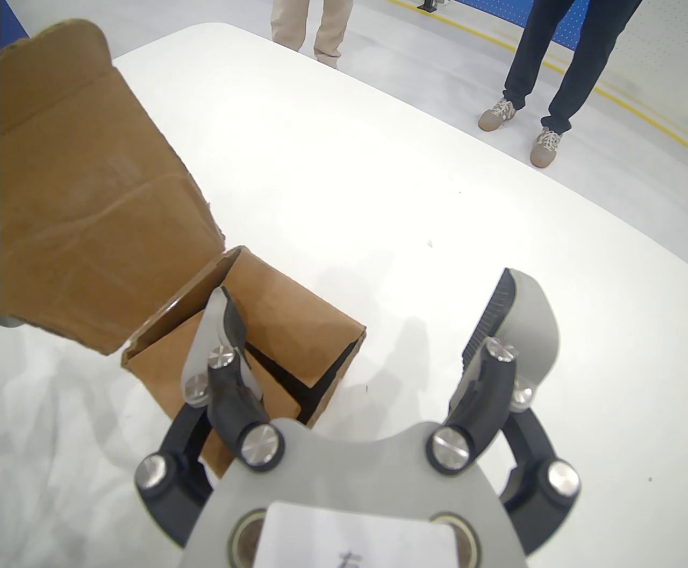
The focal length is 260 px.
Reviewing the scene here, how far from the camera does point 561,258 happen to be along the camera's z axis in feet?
0.834

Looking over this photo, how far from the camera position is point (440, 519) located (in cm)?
4.6

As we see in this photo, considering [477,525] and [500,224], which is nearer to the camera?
[477,525]

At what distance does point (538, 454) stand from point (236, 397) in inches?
3.39

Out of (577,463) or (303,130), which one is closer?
(577,463)

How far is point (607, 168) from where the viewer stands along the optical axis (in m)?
1.349

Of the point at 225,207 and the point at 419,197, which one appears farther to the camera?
the point at 419,197

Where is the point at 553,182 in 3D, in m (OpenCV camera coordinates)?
(0.247, -0.104, 0.309)

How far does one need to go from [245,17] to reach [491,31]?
1.966 meters

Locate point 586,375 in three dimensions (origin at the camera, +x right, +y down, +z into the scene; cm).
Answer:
(19.3, 9.0, 20.2)

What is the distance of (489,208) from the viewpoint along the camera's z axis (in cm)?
27.5

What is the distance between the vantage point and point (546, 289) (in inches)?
9.28

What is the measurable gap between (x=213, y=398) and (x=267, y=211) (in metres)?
0.197

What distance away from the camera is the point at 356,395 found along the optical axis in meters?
0.179

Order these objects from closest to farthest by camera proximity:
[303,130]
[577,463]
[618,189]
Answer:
1. [577,463]
2. [303,130]
3. [618,189]

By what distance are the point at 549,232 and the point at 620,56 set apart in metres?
2.715

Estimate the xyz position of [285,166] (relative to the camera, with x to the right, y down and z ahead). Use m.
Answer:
(-0.069, -0.107, 0.270)

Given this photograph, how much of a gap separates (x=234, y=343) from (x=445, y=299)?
0.178 meters

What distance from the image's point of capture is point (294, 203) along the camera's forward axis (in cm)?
24.9

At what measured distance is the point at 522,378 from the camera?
0.076 m

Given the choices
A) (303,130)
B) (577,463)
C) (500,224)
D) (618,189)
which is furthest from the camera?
(618,189)

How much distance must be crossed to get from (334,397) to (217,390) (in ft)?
0.399

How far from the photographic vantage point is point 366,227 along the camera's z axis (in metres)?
0.246
